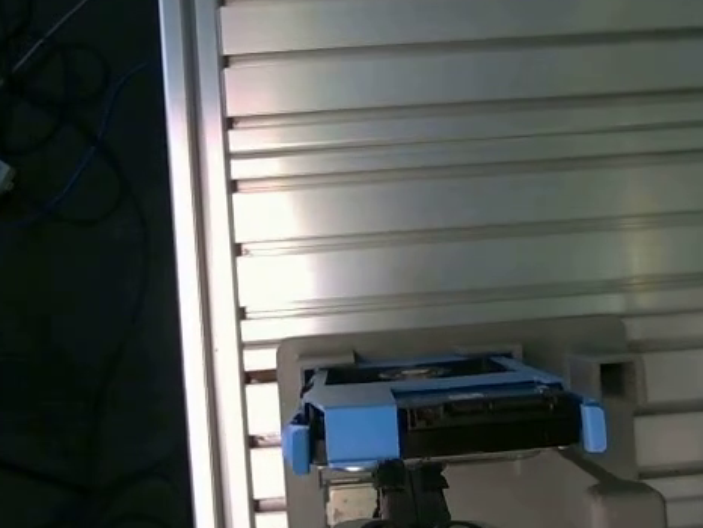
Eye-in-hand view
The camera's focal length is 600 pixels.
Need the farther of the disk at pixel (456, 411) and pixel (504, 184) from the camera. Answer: pixel (504, 184)
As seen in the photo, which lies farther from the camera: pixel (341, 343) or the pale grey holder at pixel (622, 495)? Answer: pixel (341, 343)
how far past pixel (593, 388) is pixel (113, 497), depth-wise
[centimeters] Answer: about 83.7 centimeters
